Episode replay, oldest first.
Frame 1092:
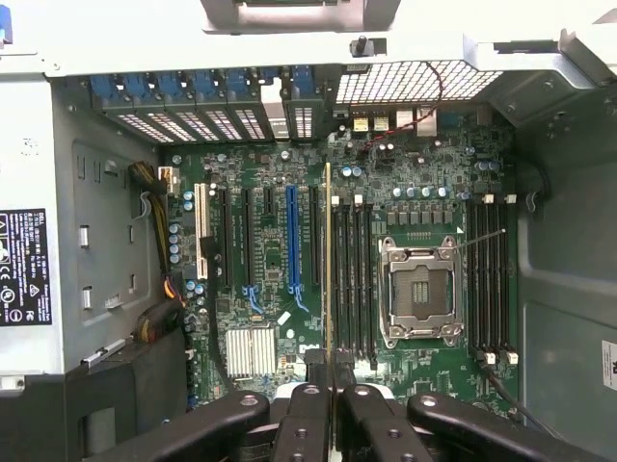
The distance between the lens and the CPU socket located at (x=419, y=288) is 0.351 m.
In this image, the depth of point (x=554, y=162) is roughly 0.299 m.
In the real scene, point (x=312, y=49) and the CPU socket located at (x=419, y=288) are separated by 0.233 m, point to point.
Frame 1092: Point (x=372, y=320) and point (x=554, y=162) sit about 0.201 m from each other.
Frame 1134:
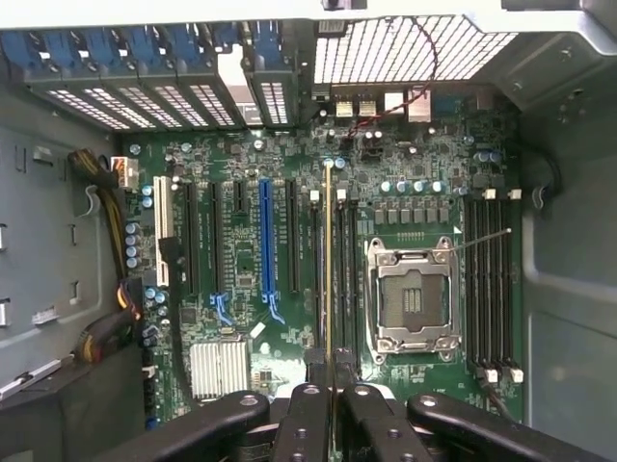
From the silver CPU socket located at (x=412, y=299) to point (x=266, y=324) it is 0.121 m.
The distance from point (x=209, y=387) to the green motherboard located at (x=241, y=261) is 0.104 m.
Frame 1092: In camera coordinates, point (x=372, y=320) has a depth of 0.353 m.
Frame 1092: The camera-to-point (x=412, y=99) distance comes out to 0.309 m.
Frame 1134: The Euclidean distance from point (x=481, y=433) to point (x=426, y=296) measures 0.229 m.
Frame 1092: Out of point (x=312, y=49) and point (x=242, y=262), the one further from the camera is point (x=242, y=262).
